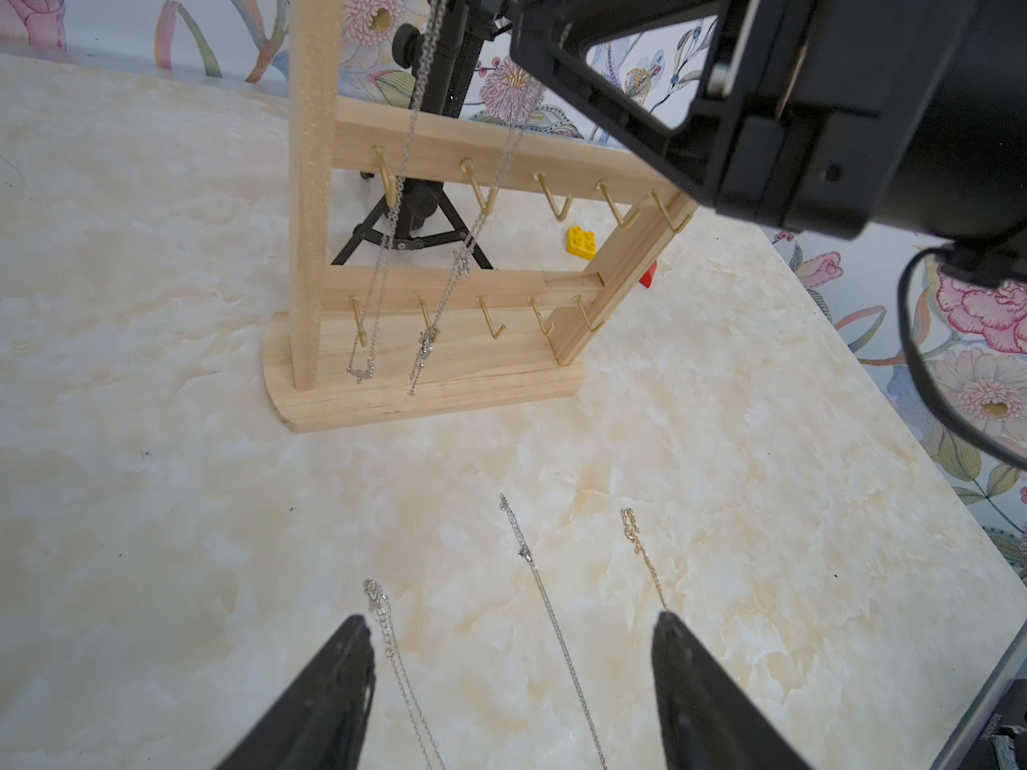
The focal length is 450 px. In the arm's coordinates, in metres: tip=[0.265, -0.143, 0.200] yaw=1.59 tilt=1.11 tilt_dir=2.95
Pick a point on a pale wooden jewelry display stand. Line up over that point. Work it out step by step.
Pale wooden jewelry display stand: at (488, 366)
Going straight down, the gripper lands at: (383, 684)
Offset right in the picture: about 0.048 m
Offset up in the picture: about 0.203 m
Picture right, in the arm's axes = (cos(yaw), sin(yaw)) = (cos(1.59), sin(1.59)) = (-0.019, 1.000)
Picture up, in the arm's axes = (-sin(yaw), cos(yaw)) = (-1.000, -0.019)
Move = offset right * picture right + offset up * picture up = 0.048 * (-0.019, 1.000) + 0.203 * (-1.000, -0.019) = (-0.204, 0.044) m
New position = tip + move = (0.265, -0.143) + (-0.204, 0.044) = (0.061, -0.099) m
Distance to move = sqrt((-0.204)^2 + 0.044^2) = 0.209 m
Lined up before the move (within 0.02 m)? 0.209 >= 0.02, so no
